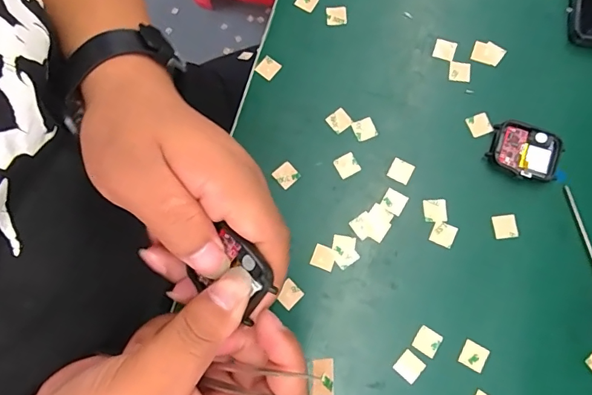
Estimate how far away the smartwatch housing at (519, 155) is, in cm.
31.1
